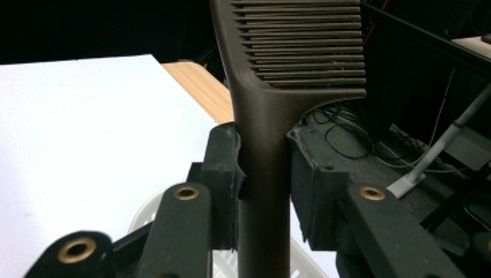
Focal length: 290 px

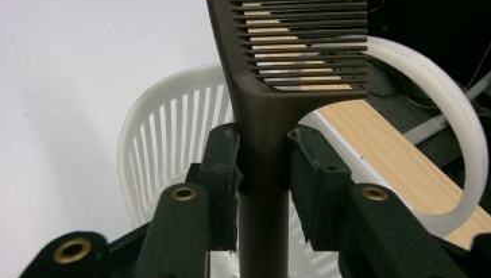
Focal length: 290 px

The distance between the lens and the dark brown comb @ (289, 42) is 9.6 centimetres.
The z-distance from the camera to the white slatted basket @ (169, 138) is 15.2 centimetres.
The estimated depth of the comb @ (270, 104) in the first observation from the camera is 9.4 centimetres.
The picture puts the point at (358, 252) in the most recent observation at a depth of 6.8 centimetres.
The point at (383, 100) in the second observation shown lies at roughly 147.7 centimetres from the camera.
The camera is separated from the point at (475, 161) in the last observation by 9.1 centimetres.
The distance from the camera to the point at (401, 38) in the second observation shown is 138.3 centimetres.
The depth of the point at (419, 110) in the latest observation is 149.9 centimetres.
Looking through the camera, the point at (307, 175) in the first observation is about 8.0 centimetres away.
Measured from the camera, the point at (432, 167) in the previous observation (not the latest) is 154.8 centimetres away.
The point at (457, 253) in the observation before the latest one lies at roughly 6.6 centimetres from the camera.
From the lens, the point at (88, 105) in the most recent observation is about 22.5 centimetres away.
